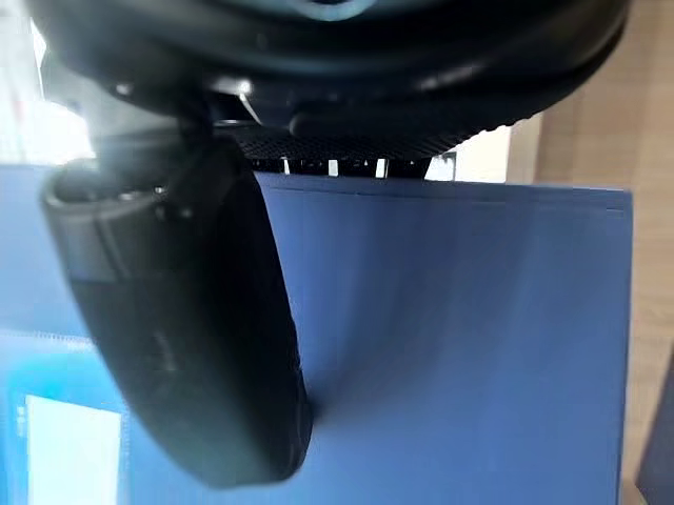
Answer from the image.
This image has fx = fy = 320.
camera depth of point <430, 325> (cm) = 9
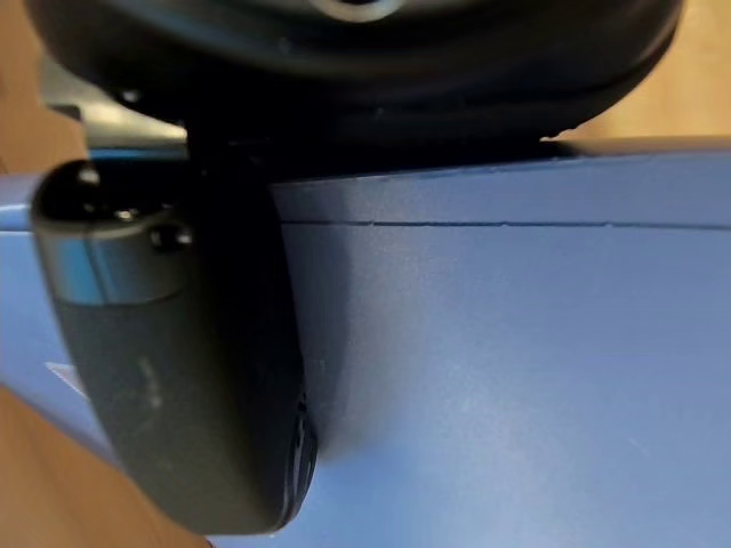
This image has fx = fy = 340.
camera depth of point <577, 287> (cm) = 6
